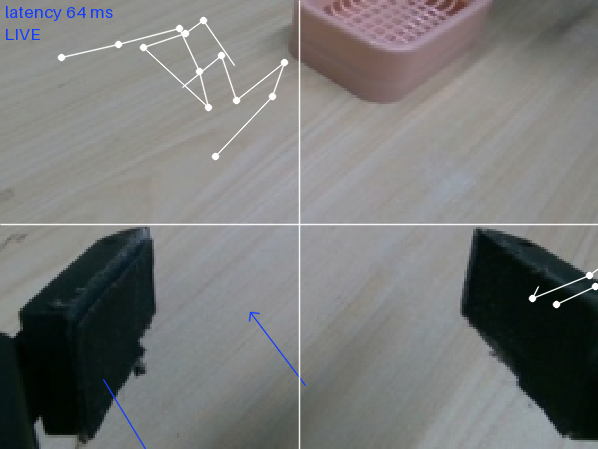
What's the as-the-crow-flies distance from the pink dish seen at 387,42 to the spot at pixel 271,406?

20.8 cm

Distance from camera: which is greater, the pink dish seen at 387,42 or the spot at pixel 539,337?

the pink dish seen at 387,42

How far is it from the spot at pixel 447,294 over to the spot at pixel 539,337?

10.1 cm

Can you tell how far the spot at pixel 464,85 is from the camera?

26.6 cm

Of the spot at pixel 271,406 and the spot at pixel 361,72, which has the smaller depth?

the spot at pixel 271,406

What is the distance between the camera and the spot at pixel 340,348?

16.0 cm

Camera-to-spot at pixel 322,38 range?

24.1 cm

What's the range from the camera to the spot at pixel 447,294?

17.9 cm

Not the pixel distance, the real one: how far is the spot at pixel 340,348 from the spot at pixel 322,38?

17.8 cm

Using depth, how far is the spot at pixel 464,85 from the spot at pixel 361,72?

7.5 cm

